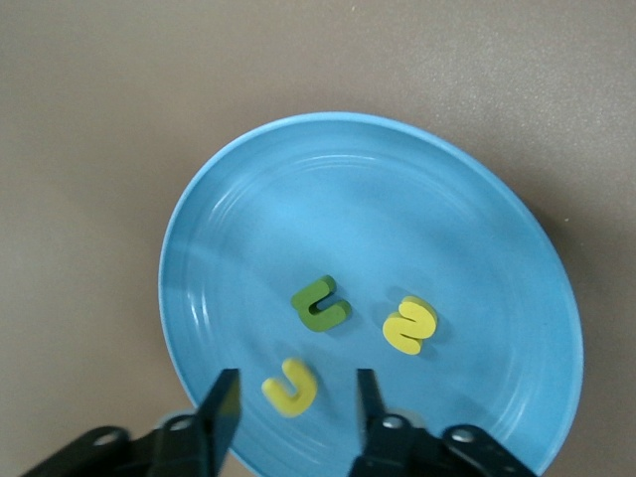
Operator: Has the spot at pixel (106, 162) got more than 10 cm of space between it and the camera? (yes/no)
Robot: yes
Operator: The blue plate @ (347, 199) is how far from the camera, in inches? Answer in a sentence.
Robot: The blue plate @ (347, 199) sits 6.9 in from the camera.
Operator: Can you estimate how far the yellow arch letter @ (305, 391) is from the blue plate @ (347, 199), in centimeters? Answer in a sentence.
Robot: The direct distance between the blue plate @ (347, 199) and the yellow arch letter @ (305, 391) works out to 10.5 cm.
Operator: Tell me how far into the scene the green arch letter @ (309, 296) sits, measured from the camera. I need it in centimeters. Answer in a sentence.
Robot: Seen from the camera, the green arch letter @ (309, 296) lies at a depth of 18.9 cm.
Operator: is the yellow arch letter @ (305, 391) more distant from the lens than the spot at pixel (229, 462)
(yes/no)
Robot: no
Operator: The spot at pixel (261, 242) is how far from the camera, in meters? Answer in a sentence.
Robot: Measured from the camera, the spot at pixel (261, 242) is 0.196 m away.
